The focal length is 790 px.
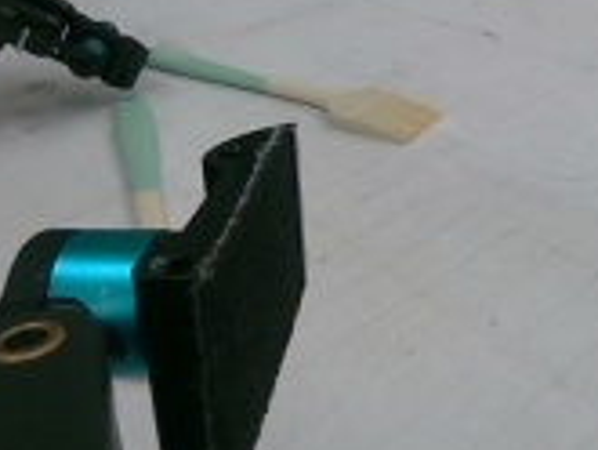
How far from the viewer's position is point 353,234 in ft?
0.974

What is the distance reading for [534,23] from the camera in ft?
1.458

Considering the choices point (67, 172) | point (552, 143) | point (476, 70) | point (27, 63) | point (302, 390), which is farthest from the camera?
point (27, 63)

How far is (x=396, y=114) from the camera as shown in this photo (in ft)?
1.188

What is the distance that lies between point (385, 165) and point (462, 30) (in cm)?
15.8

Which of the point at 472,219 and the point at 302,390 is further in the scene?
the point at 472,219

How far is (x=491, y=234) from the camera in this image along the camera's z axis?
0.928 ft

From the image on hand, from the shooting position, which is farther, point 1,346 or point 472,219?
point 472,219

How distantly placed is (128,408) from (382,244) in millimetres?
101

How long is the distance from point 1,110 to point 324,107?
0.176 meters

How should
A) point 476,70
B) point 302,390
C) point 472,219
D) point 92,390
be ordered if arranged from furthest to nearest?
point 476,70
point 472,219
point 302,390
point 92,390

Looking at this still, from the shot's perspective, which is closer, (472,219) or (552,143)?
(472,219)

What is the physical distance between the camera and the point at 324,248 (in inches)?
11.52

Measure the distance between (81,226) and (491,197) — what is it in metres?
0.162

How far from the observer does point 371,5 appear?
50.8 cm

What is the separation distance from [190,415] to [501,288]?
0.653 ft

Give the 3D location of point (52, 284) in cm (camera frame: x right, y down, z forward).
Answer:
(-2.3, 0.5, 8.0)

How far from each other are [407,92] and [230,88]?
0.317 ft

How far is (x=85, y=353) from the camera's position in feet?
0.216

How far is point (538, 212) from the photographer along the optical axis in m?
0.289

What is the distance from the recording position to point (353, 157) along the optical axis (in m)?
0.345

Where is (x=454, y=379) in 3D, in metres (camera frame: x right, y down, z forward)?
(0.046, 0.045, 0.230)

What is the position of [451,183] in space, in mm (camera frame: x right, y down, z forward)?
(62, -17, 316)
